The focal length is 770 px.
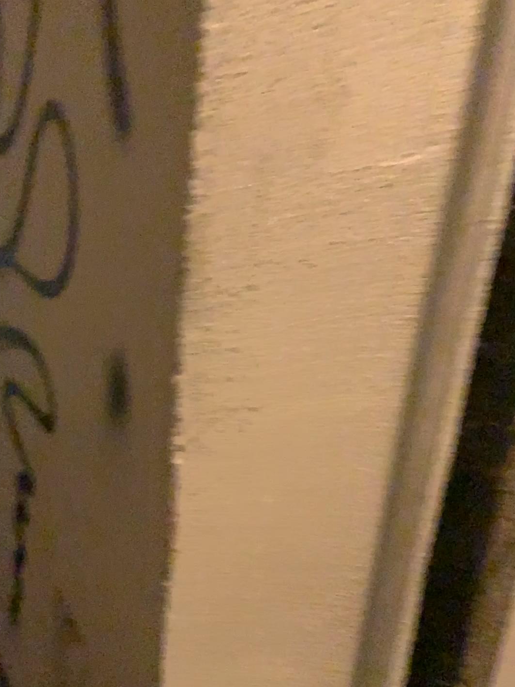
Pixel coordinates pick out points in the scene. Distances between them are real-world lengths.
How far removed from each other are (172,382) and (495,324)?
34cm

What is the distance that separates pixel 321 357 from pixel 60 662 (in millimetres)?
819

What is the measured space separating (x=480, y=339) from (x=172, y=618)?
44 cm

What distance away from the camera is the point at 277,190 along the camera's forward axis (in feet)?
2.21

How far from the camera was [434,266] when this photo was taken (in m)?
0.76

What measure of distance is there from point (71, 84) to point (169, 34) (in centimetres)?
36

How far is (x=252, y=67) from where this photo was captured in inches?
25.2

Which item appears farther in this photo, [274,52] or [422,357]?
[422,357]

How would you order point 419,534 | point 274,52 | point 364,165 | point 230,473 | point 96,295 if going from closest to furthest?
point 274,52
point 364,165
point 230,473
point 419,534
point 96,295

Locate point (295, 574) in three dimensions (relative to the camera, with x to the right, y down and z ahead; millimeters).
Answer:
(41, 249, 825)

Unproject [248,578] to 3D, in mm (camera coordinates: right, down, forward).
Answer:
(-9, 248, 810)

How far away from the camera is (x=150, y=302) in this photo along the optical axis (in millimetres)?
814

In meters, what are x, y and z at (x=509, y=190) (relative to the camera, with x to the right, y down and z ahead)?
(0.23, -0.14, 0.70)

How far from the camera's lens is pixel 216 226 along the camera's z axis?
690mm

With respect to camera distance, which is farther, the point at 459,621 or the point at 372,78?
the point at 459,621

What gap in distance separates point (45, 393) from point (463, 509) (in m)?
0.66

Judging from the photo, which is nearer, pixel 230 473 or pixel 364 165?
pixel 364 165

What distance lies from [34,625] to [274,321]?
37.0 inches

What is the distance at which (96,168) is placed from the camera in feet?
2.94

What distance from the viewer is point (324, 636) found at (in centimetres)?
86

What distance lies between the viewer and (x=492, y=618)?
3.16 ft

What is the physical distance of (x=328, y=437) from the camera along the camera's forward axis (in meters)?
0.77

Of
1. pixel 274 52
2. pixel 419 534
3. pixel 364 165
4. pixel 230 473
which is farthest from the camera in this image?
pixel 419 534
